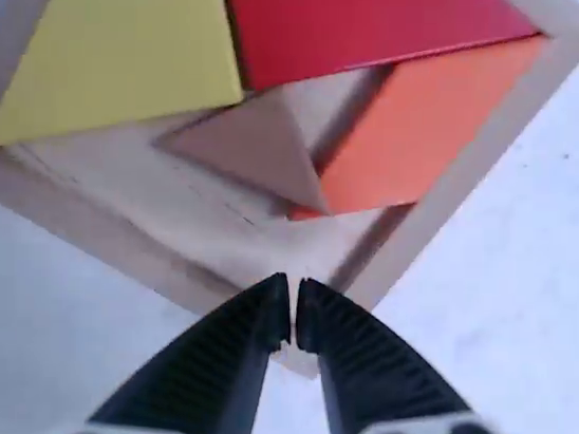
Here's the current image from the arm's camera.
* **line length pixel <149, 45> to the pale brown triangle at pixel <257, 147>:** 36 mm
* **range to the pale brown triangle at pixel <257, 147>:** 129 mm
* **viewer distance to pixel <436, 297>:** 154 mm
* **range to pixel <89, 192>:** 139 mm
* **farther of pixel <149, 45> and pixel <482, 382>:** pixel <482, 382>
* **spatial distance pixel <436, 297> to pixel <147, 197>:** 95 mm
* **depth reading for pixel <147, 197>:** 139 mm
